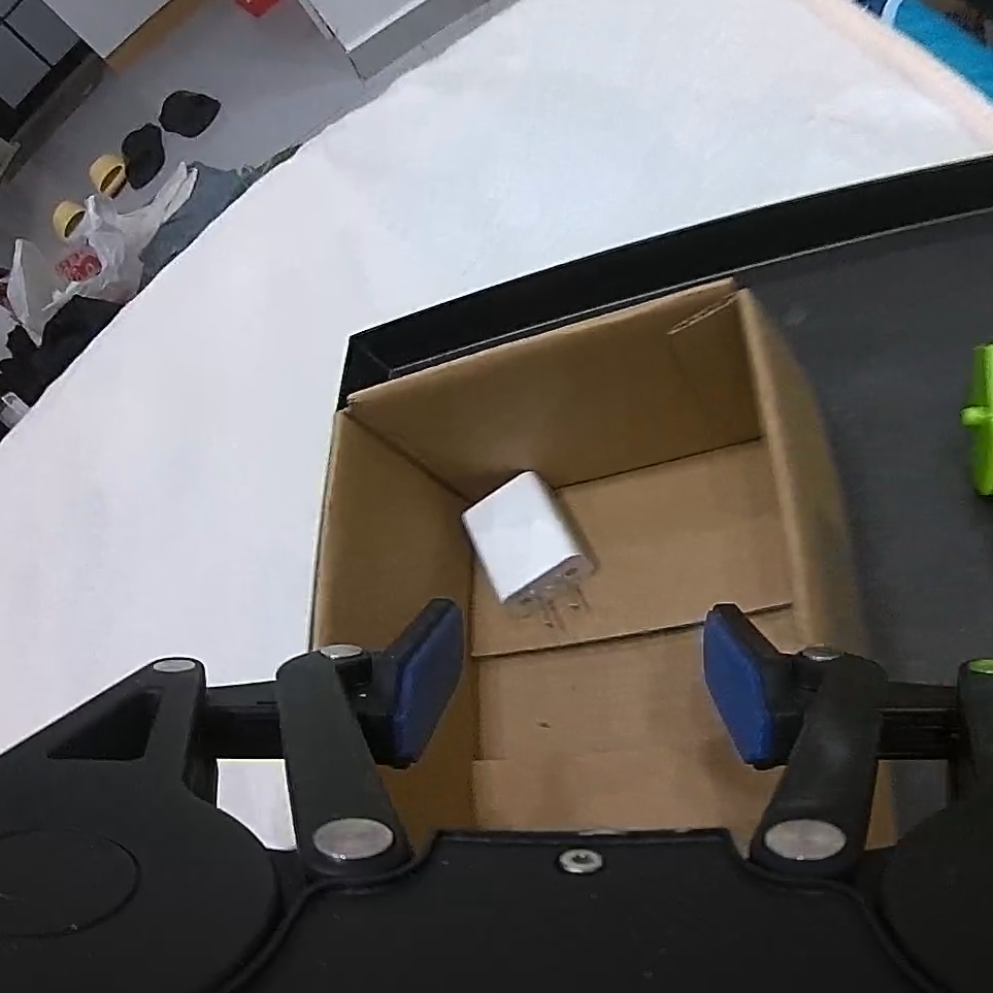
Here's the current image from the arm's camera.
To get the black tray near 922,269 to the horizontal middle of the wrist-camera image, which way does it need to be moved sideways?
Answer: left
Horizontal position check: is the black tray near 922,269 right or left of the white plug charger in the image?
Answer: right
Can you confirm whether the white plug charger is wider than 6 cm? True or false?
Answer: false
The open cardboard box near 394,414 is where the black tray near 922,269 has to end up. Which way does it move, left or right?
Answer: left
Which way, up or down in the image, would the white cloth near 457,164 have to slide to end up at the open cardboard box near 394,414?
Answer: down
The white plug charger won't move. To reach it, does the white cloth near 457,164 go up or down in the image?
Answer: down
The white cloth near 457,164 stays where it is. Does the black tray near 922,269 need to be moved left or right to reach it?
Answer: left
